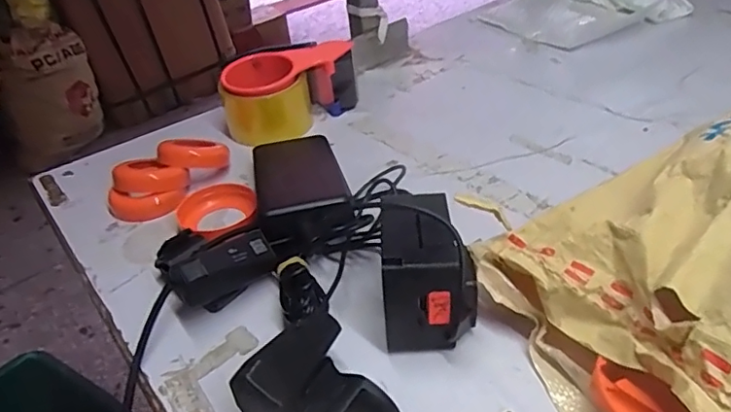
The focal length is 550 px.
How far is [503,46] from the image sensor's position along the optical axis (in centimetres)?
73.5

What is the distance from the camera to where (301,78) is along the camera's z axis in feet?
1.881

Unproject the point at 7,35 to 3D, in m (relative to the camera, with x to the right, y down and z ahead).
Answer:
(-1.436, -0.684, 2.215)

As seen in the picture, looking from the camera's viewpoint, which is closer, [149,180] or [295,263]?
[295,263]

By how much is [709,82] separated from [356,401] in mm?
553

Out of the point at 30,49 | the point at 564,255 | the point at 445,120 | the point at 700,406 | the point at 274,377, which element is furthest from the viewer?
the point at 30,49

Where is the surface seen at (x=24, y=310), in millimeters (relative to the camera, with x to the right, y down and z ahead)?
(-983, 301, 1594)

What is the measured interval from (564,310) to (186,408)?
232 mm

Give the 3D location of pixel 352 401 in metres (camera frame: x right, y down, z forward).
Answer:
(-0.007, 0.104, 0.294)

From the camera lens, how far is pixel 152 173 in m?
0.495

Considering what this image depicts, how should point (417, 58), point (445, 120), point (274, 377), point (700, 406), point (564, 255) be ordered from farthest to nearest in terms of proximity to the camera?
point (417, 58) > point (445, 120) > point (564, 255) > point (274, 377) > point (700, 406)

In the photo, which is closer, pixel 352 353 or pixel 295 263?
pixel 352 353

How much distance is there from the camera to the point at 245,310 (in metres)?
0.393

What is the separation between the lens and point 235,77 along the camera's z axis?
0.594 meters

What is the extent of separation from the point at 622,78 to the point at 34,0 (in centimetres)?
236.5

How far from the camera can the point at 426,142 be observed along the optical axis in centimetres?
55.7

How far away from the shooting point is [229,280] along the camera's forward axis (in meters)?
0.380

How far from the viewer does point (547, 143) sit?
1.759 feet

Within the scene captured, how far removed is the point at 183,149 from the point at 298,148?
0.352ft

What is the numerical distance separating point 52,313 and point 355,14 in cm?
135.9

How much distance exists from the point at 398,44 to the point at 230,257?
0.475 meters

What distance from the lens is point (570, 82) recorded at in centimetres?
64.8

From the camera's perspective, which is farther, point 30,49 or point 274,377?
point 30,49
